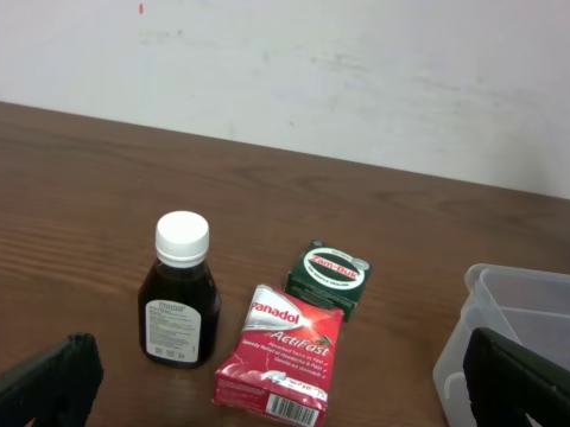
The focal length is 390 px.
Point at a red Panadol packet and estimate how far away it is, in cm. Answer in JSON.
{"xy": [274, 374], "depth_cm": 23.7}
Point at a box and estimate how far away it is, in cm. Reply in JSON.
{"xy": [327, 278], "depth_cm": 33.1}
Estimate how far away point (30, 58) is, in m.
0.560
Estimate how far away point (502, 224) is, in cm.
52.9
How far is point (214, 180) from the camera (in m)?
0.497
